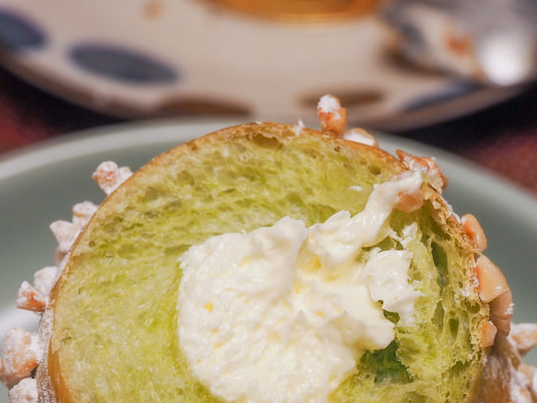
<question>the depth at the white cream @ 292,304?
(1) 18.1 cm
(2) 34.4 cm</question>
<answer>(1)</answer>
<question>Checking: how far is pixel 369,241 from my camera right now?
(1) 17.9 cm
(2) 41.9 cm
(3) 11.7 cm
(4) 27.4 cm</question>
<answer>(1)</answer>
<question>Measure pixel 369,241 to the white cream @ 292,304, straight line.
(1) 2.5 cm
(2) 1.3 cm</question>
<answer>(2)</answer>
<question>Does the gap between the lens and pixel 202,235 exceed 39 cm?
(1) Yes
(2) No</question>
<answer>(2)</answer>
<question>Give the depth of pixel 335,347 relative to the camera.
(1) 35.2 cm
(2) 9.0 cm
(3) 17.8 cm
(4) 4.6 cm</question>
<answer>(3)</answer>
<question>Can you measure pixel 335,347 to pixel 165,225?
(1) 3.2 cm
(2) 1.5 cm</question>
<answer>(1)</answer>
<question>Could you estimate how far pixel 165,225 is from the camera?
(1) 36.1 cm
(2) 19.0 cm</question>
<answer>(2)</answer>
